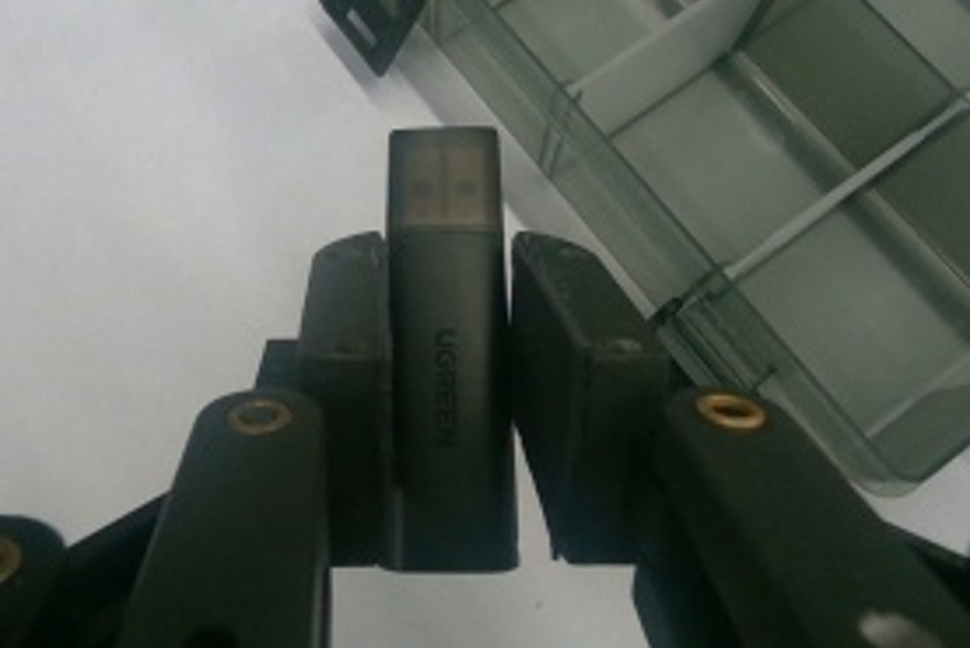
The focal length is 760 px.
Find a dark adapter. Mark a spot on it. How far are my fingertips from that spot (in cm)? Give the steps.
Where the fingertips would meet: pixel (454, 359), depth ~ 11.2 cm
Dark adapter: pixel (449, 530), depth ~ 9.0 cm
Forward = object depth - fingertip depth = 9.0 - 11.2 = -2.2 cm
Right of the fingertips ~ -0.2 cm
Down from the fingertips ~ 1.9 cm
Distance = sqrt(forward**2 + right**2 + down**2) = sqrt((-2.2)**2 + (-0.2)**2 + 1.9**2) = 2.9 cm
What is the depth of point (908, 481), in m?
0.13
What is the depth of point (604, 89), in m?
0.16
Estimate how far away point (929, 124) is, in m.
0.15
